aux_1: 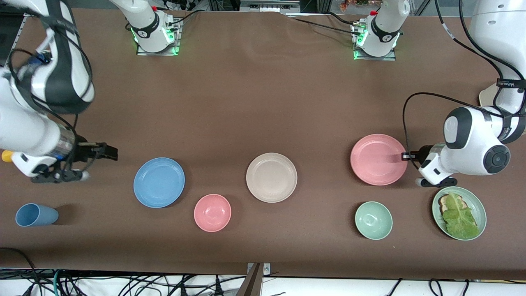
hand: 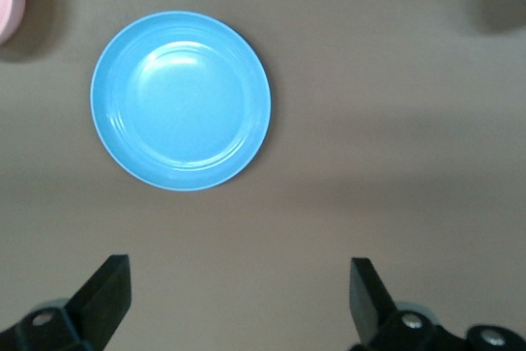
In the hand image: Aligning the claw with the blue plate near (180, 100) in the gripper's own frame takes 8.8 cm left and 6.2 cm up.
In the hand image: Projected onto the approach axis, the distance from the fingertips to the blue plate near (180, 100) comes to 27.7 cm.
